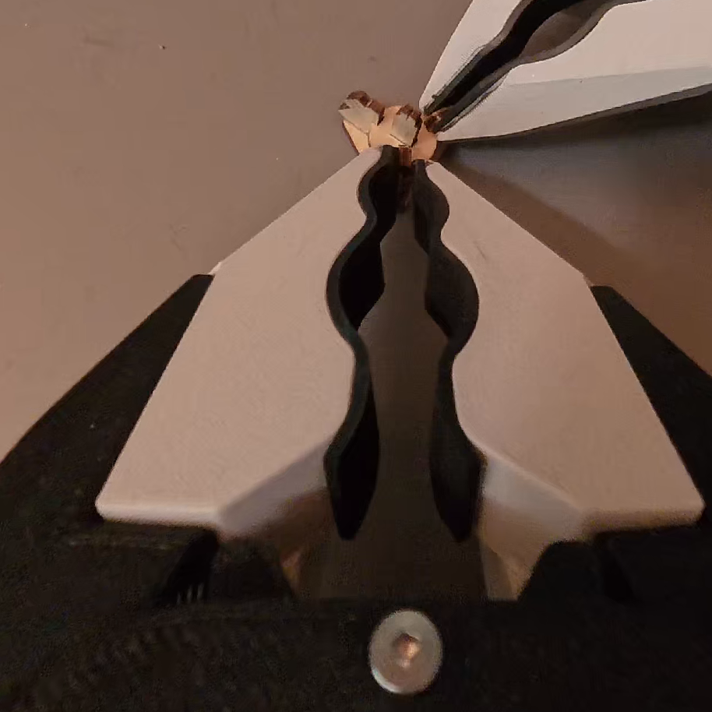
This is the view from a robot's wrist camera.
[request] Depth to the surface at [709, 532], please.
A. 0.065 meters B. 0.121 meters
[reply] A. 0.065 meters
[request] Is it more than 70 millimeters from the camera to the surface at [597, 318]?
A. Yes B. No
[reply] A. Yes
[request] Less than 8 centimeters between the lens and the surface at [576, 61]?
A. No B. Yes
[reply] A. No
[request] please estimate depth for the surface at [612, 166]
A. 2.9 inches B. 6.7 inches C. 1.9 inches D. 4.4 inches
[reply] B. 6.7 inches
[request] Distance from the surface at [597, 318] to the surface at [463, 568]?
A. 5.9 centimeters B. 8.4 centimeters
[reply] B. 8.4 centimeters
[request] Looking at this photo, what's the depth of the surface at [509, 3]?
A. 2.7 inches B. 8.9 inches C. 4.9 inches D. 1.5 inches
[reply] C. 4.9 inches
